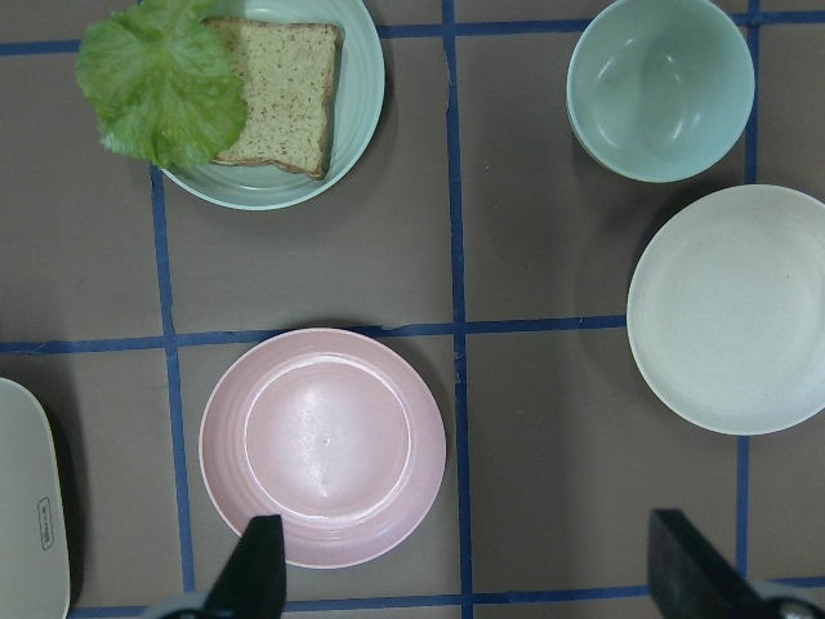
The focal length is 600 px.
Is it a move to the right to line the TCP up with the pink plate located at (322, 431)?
no

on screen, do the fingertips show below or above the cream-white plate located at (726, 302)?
below

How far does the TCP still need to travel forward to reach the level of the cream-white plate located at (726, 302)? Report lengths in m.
0.344 metres

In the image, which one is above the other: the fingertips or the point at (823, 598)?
the fingertips

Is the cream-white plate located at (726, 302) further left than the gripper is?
no

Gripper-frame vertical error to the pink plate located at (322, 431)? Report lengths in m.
down 0.084 metres

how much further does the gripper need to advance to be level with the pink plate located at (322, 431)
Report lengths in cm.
34.3 centimetres

